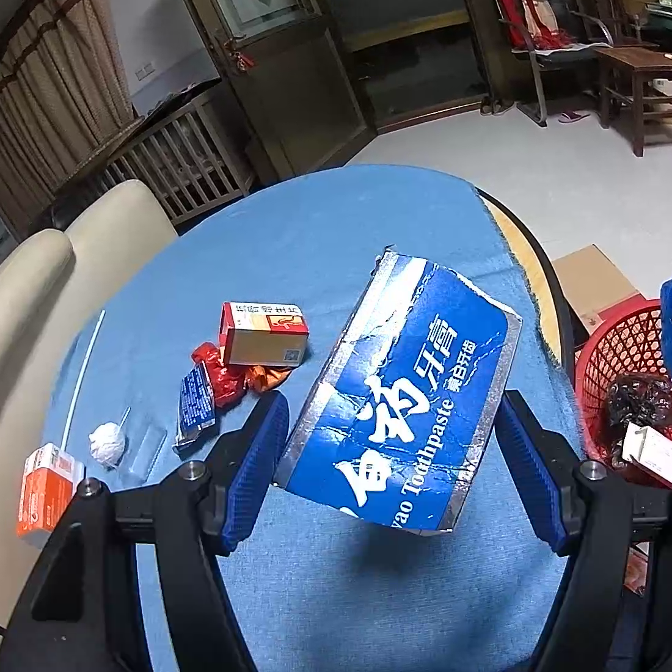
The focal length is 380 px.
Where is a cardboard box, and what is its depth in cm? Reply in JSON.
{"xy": [258, 333], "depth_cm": 33.8}
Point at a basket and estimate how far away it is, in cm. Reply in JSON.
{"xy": [624, 344], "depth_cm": 37.2}
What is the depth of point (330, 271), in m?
0.493
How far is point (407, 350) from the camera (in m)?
0.117
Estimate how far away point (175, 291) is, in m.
0.613
